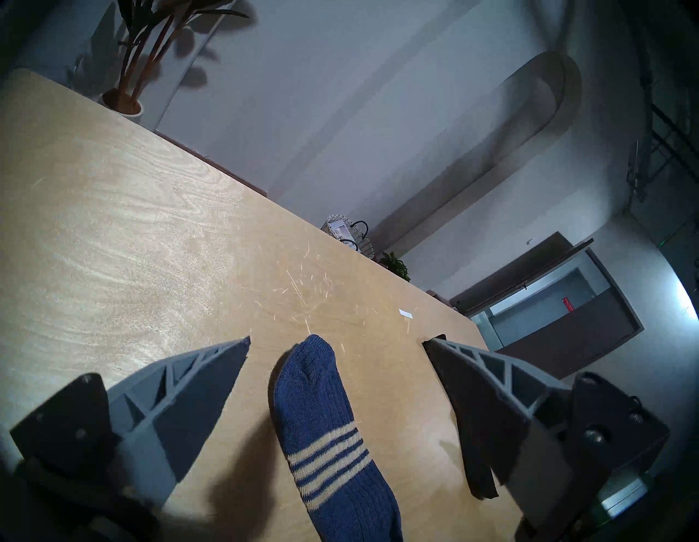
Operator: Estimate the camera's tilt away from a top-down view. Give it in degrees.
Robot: 63°
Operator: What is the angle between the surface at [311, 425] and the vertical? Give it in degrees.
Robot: 80°
